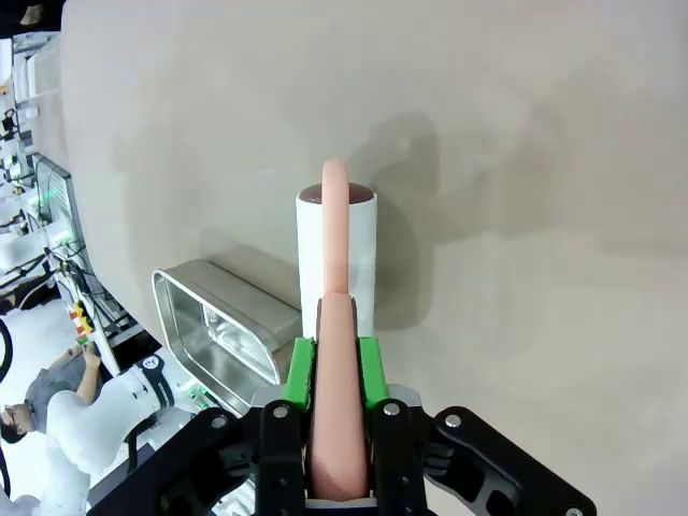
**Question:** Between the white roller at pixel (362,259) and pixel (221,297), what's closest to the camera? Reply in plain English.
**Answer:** I'd say the white roller at pixel (362,259).

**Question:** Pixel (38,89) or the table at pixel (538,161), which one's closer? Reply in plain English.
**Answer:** It's the table at pixel (538,161).

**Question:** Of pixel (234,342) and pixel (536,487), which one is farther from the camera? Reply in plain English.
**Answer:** Pixel (234,342) is farther.

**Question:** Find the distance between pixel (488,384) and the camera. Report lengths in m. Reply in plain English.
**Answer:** Its depth is about 0.230 m.

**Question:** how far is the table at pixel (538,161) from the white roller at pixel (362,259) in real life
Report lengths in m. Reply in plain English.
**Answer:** Looks like 0.099 m.

